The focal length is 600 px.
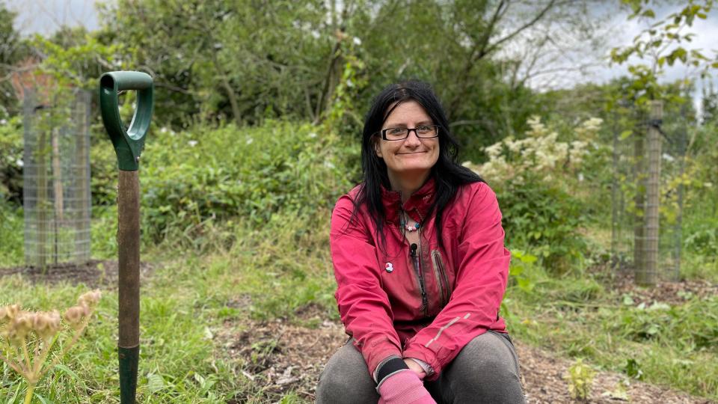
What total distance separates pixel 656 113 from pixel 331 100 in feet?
11.3

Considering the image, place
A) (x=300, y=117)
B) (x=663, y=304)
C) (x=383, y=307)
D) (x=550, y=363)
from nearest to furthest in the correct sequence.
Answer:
(x=383, y=307)
(x=550, y=363)
(x=663, y=304)
(x=300, y=117)

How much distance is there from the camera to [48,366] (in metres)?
1.57

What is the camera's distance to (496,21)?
304 inches

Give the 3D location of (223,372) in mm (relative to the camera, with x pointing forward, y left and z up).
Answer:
(2363, 532, -669)

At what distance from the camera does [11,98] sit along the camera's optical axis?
446 inches

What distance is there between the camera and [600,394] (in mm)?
2535

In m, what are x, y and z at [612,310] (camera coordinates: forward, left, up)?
(3.81, -1.60, -0.68)

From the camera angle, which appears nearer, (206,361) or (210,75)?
(206,361)

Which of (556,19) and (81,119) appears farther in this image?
(556,19)

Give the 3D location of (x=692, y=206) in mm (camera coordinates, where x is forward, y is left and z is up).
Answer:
(6473, -3581, -44)

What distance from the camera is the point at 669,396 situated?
2.58 m

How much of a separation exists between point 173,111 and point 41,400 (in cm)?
984

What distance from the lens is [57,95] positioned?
439 cm

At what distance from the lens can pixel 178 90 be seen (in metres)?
10.7

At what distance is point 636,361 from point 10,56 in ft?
45.1

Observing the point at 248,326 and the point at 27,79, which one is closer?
the point at 248,326

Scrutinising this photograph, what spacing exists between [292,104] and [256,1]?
1431 mm

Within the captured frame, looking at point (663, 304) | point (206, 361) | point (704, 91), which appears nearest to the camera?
point (206, 361)

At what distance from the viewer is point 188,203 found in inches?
208

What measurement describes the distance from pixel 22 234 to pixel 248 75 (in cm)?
386

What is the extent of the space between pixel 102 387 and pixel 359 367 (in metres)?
1.00

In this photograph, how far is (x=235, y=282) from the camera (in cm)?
394
